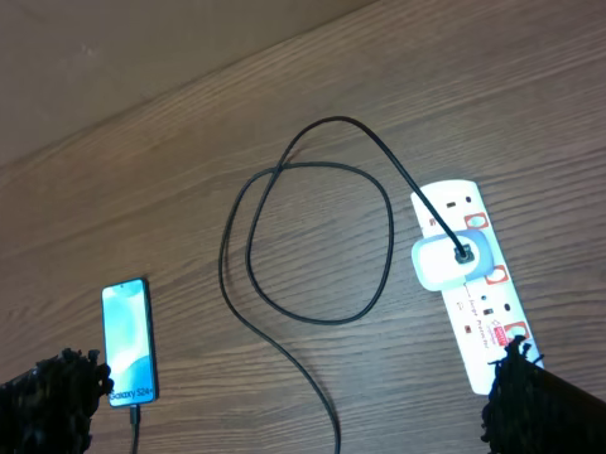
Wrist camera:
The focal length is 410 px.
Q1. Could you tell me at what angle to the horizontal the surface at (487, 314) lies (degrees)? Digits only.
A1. 2

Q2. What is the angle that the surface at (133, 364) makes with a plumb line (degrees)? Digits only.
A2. 89

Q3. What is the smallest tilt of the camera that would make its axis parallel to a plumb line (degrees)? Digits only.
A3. 22

